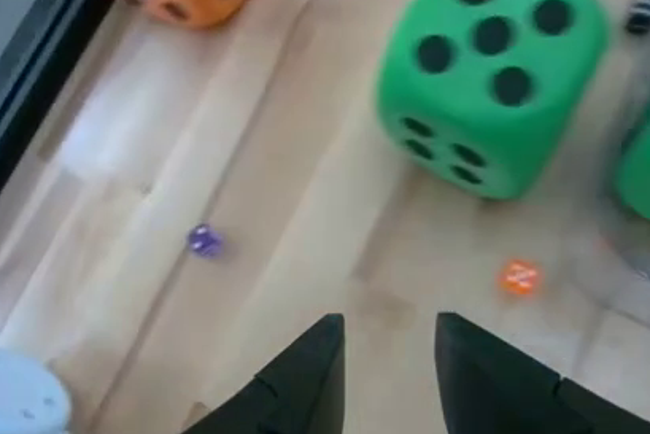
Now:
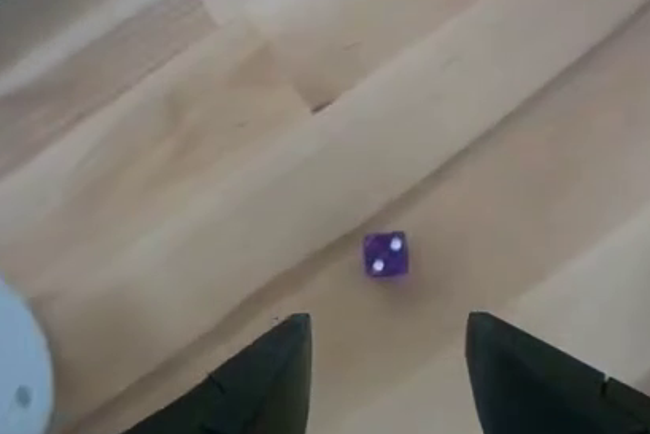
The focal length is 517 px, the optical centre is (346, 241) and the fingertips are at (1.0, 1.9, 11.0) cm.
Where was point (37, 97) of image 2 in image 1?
[17, 261]
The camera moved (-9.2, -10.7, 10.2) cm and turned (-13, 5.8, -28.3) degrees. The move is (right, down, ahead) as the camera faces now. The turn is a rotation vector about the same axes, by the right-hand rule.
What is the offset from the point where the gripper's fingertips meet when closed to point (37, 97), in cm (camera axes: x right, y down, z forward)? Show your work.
Same point in image 1: (17, 261)
Lens distortion: small
Without the rotation = (17, 261) rotated by (13, -5.8, 28.3) degrees = (-16, -51)
Parallax in y = -51 - 97 = -148 px
Pixels from centre = -51 - 241 = -292 px
Depth = (focal length * move down - pixels from centre * move ahead) / parallax = (517 * (-10.7) - (-292) * 10.2) / (-148) = (-5531.9 - (-2978.4)) / (-148) = -2553.5 / (-148) = 17.3 cm
Right of the camera = (x - centre x) * depth / focal length = (37 - 346) * 17.3 / 517 = -10.3 cm
Down from the camera = (y - centre y) * depth / focal length = (97 - 241) * 17.3 / 517 = -4.8 cm
Offset = (right, down, depth) - fingertips = (-10.3, -4.8, 17.3) - (1.0, 1.9, 11.0) = (-11.3, -6.7, 6.3) cm
Between the fingers? no
